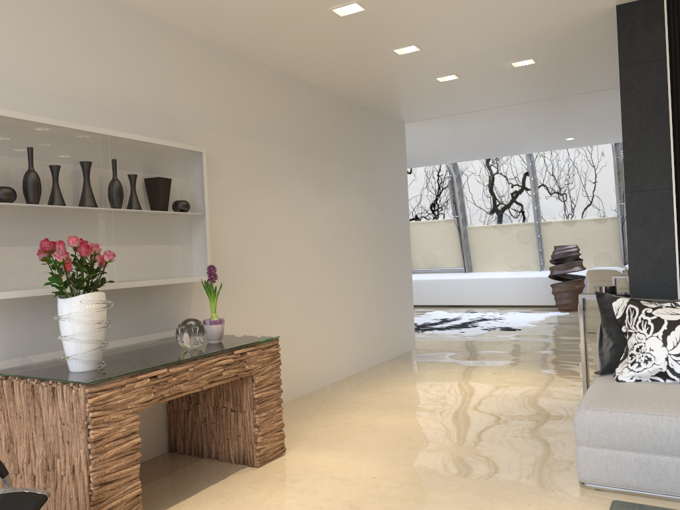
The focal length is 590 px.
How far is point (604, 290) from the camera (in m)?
4.35
